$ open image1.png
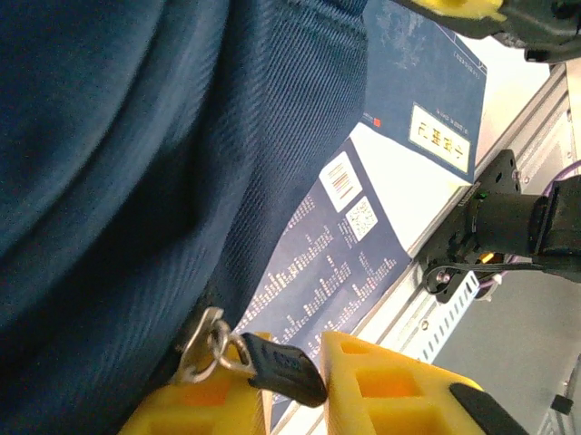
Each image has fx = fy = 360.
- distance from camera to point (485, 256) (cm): 38.2
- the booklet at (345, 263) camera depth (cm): 26.4
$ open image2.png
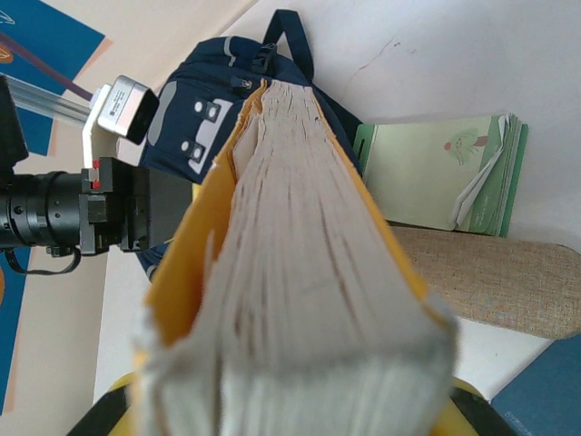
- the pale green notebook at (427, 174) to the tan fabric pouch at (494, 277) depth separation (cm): 6.4
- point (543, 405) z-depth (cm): 22.5
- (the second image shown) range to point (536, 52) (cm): 27.6
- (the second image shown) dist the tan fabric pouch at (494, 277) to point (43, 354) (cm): 81.7
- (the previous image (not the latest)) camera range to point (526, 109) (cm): 44.3
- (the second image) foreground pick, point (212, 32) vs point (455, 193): point (455, 193)
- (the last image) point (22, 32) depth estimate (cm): 65.0
